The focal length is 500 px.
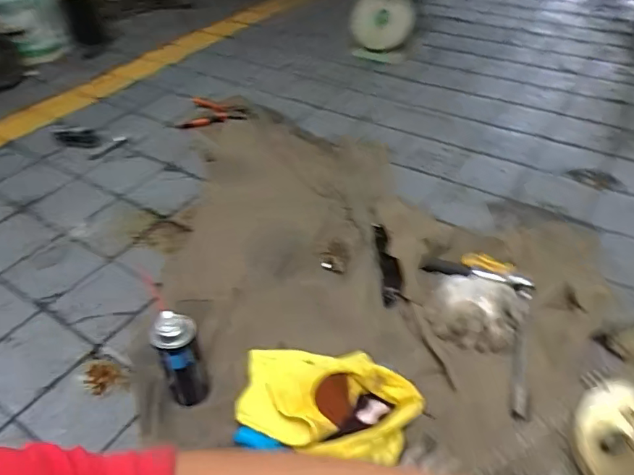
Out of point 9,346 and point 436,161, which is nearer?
point 9,346

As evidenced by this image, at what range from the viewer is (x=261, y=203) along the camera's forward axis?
3.382 feet

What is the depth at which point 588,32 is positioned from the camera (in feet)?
6.15

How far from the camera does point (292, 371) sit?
2.290ft

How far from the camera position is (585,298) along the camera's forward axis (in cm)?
79.8

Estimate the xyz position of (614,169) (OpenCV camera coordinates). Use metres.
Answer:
(0.679, -0.155, 1.151)

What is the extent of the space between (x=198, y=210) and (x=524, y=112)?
37.11 inches

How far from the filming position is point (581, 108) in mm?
1437

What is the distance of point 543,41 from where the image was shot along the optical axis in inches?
70.93

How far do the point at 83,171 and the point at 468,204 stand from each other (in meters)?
0.85

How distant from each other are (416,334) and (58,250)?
66.8 cm

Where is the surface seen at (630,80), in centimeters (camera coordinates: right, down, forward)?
(90.0, -45.2, 145.5)

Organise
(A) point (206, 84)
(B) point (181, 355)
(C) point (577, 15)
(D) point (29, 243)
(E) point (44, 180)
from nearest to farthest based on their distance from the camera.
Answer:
1. (B) point (181, 355)
2. (D) point (29, 243)
3. (E) point (44, 180)
4. (A) point (206, 84)
5. (C) point (577, 15)

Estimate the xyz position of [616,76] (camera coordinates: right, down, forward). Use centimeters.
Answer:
(85.7, -46.1, 144.4)

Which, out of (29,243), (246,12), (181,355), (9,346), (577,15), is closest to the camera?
(181,355)

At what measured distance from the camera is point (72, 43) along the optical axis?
1.50 m

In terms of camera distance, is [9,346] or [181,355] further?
[9,346]

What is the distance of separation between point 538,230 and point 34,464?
34.81 inches

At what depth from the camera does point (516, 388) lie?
71.8 cm

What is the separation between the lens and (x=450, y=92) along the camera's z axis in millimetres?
1471

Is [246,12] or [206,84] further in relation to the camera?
[246,12]

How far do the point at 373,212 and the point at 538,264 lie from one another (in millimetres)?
312

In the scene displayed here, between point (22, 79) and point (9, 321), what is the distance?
81.6 centimetres
